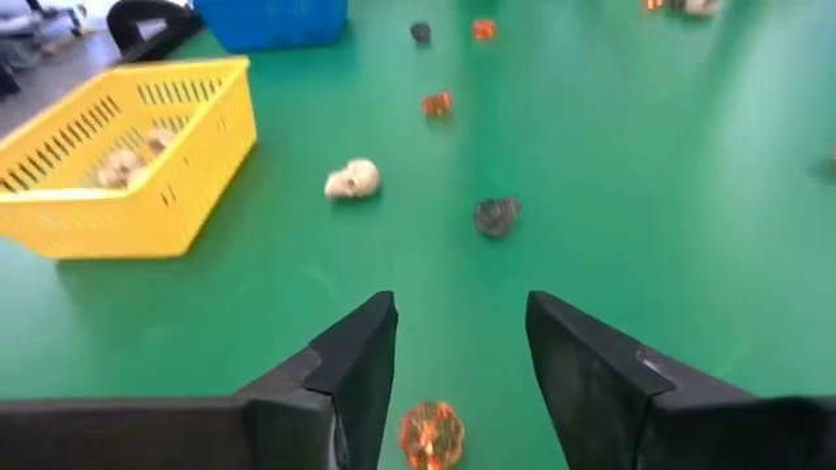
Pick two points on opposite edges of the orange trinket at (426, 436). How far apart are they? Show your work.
Physical size ≈ 2.4 cm
Edges: (400, 436), (463, 436)
Size in the image = 463 - 400 = 63 px
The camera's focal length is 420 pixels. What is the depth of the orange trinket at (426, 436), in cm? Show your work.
Depth = focal length × physical size / size in the image = 420 × 2.4 / 63 = 16.0 cm
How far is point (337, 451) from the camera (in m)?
0.06
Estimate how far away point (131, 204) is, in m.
0.20
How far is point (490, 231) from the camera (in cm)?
24.0
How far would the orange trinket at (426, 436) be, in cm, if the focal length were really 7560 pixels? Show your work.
Depth = focal length × physical size / size in the image = 7560 × 2.4 / 63 = 288.0 cm
